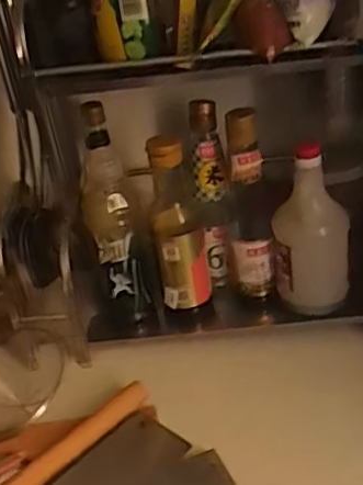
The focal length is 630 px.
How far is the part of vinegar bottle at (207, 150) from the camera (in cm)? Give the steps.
Endpoints: (199, 99), (213, 201)
Real size ≈ 12.3 cm
Size in pixels = √((213 − 199)² + (201 − 99)²) = 103 px
Distance = focal length × real size / size in pixels = 630 × 12.3 / 103 = 75.2 cm
